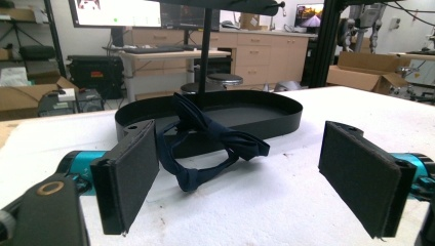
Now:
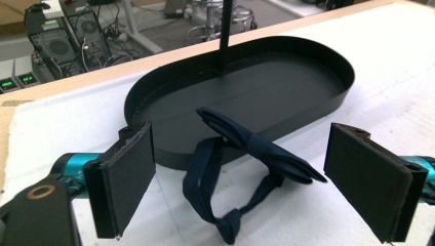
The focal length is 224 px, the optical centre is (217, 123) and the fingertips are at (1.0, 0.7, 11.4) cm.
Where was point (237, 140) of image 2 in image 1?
[201, 121]
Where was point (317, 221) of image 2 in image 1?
[268, 190]
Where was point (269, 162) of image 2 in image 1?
[225, 139]
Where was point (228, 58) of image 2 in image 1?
[206, 103]
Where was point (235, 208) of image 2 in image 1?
[195, 168]
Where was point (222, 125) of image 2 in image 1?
[189, 106]
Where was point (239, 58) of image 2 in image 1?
[216, 104]
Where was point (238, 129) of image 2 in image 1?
[202, 113]
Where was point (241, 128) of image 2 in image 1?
[205, 115]
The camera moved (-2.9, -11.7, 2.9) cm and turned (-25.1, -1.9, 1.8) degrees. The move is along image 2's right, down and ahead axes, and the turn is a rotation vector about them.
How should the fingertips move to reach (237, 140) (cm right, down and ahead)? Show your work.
Same point in image 1: (201, 121)
Lens distortion: small
With the camera's turn undone = (201, 121) rotated by (25.1, 1.9, -1.8) degrees = (206, 16)
Shift in y = 16 − 140 = -124 px
Pixels from centre = 16 − 123 = -107 px
Depth = (focal length × move down − pixels from centre × move ahead) ÷ shift = (224 × (-11.7) − (-107) × 2.9) ÷ (-124) = (-2620.8 − (-310.3)) ÷ (-124) = -2310.5 ÷ (-124) = 18.6 cm
Right of the camera = (x − centre x) × depth ÷ focal length = (237 − 217) × 18.6 ÷ 224 = 1.7 cm
Down from the camera = (y − centre y) × depth ÷ focal length = (140 − 123) × 18.6 ÷ 224 = 1.4 cm
Offset = (right, down, depth) − fingertips = (1.7, 1.4, 18.6) − (1.0, 0.7, 11.4) = (0.7, 0.7, 7.2) cm
Between the fingers? no
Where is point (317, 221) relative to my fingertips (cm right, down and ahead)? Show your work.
Same point in image 1: (268, 190)
Lens distortion: small
With the camera's turn undone = (268, 190) rotated by (25.1, 1.9, -1.8) degrees = (275, 88)
Shift in y = 88 − 221 = -133 px
Pixels from centre = 88 − 123 = -35 px
Depth = (focal length × move down − pixels from centre × move ahead) ÷ shift = (224 × (-11.7) − (-35) × 2.9) ÷ (-133) = (-2620.8 − (-101.5)) ÷ (-133) = -2519.3 ÷ (-133) = 18.9 cm
Right of the camera ≈ 8.5 cm
Down from the camera ≈ 8.5 cm
Offset = (right, down, depth) − fingertips = (8.5, 8.5, 18.9) − (1.0, 0.7, 11.4) = (7.5, 7.8, 7.5) cm
Between the fingers? no
